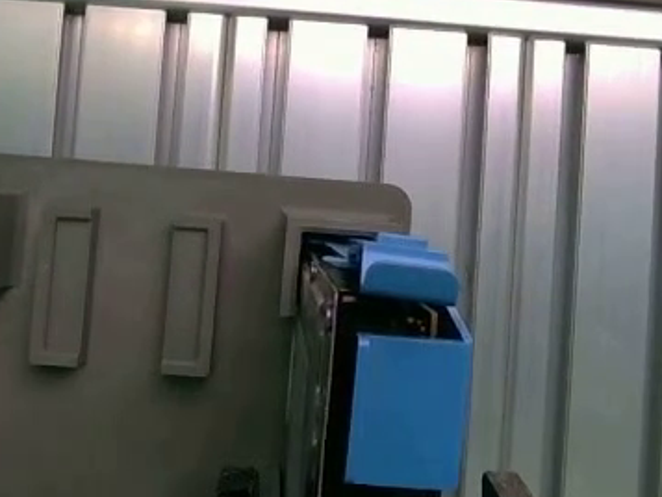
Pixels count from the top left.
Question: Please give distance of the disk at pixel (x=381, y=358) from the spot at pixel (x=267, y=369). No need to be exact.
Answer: ~15 cm

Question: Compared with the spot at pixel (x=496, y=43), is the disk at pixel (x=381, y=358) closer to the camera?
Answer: yes

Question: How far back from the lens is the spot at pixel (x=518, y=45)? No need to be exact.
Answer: ~29 cm

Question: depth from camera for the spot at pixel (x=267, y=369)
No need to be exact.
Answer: ~28 cm

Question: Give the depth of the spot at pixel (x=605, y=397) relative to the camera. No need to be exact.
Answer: ~30 cm

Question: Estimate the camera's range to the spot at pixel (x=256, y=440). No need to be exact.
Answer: ~28 cm

